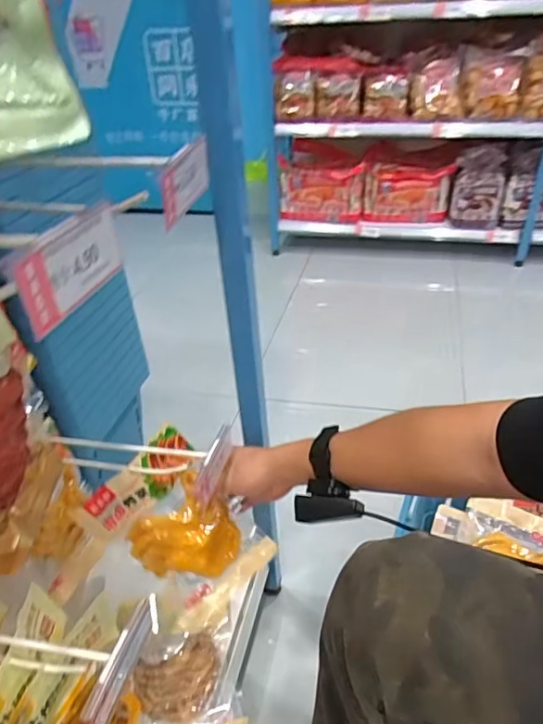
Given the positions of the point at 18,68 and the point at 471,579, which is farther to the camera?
the point at 471,579

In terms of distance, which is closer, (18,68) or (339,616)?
(18,68)

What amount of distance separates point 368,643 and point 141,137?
2627 millimetres

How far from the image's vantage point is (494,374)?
7.591 feet

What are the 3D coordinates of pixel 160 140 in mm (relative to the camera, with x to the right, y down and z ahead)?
(-497, -943, 2668)

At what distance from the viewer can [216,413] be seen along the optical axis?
4.688ft

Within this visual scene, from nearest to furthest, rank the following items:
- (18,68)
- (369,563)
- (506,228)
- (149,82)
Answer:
(18,68) → (369,563) → (506,228) → (149,82)

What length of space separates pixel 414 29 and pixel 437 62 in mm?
144

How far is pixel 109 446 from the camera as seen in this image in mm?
582

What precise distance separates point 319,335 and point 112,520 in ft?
5.924

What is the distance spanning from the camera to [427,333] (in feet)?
7.529

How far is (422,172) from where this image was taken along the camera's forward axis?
7.178ft

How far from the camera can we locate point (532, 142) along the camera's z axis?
2057 millimetres

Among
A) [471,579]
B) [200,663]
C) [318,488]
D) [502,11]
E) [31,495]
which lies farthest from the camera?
[502,11]

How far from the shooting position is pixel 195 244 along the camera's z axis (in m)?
2.073

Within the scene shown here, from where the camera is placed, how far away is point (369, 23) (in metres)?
1.967

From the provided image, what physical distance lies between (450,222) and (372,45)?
64.5 centimetres

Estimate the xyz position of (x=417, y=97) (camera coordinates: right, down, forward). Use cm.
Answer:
(51.1, -87.2, 206.5)

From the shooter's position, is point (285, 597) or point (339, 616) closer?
point (339, 616)

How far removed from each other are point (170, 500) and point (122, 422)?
0.493 metres

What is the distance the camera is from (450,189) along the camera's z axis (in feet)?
7.282

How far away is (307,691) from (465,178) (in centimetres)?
193.3

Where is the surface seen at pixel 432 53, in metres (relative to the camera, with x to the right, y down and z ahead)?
(0.567, -1.031, 2.112)
